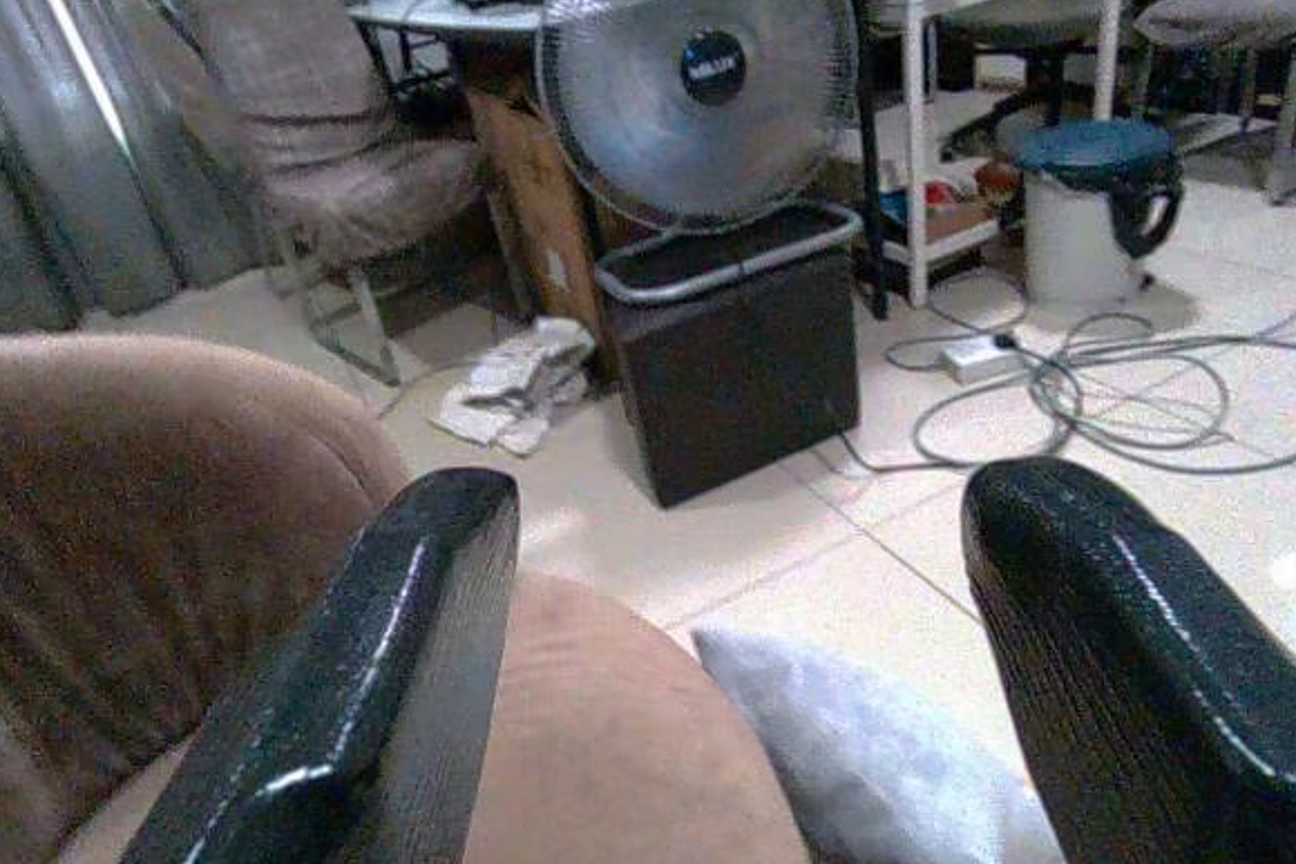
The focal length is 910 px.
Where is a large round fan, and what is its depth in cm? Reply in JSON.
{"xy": [698, 61], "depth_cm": 121.7}
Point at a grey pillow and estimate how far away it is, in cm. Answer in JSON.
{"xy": [926, 820], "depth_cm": 59.9}
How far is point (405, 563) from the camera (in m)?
0.073
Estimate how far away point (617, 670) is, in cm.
66.4
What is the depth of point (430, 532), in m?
0.077
